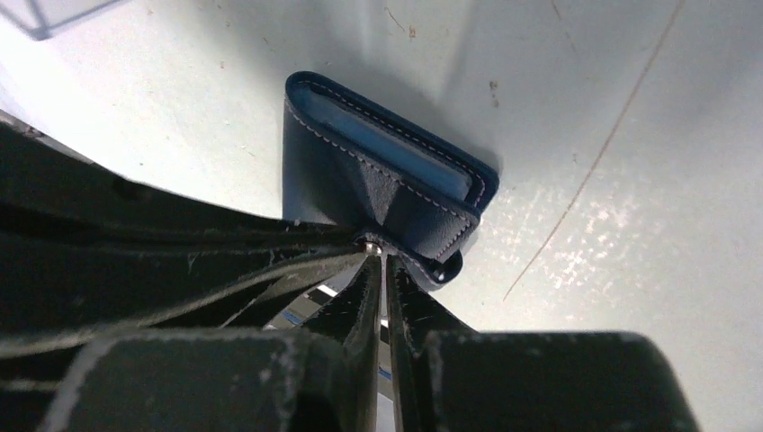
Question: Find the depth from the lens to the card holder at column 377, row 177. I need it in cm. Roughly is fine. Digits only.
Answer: 13

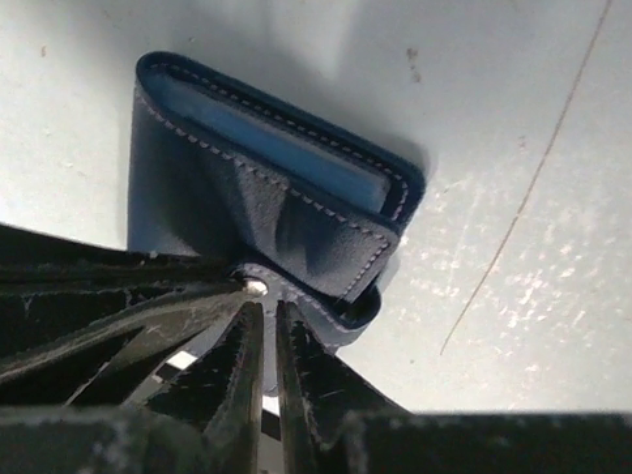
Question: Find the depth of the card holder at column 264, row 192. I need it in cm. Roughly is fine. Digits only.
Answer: 14

